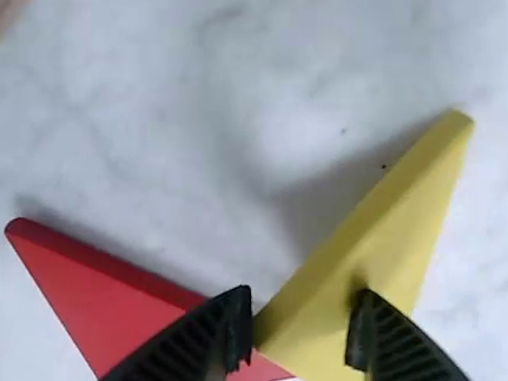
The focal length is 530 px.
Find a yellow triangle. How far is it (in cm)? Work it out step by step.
Location: (380, 250)
Edge pixels: (301, 378), (422, 137)
Apparent size = √((422 − 301)² + (378 − 137)²) = 270 px
True size ≈ 6.4 cm
Distance from the camera = focal length × true size ÷ apparent size = 530 × 6.4 ÷ 270 = 12.6 cm
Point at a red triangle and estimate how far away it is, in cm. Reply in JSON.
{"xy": [110, 303], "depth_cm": 16.4}
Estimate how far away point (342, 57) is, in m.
0.118
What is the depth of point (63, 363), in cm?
17.9
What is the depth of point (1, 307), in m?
0.169
